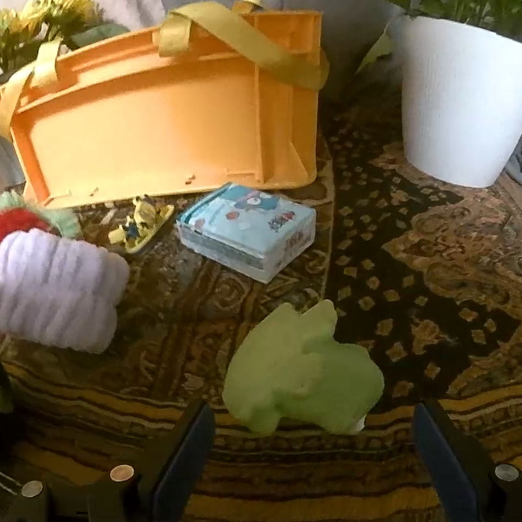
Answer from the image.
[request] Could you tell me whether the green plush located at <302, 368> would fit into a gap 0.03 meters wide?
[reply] no
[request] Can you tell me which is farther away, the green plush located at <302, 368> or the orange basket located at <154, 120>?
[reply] The orange basket.
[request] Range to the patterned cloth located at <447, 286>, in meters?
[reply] 0.198 meters from the camera.
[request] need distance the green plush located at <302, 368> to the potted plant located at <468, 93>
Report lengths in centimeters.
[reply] Looks like 26.1 centimeters.
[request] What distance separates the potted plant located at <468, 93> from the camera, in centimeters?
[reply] 21.9 centimeters, roughly.
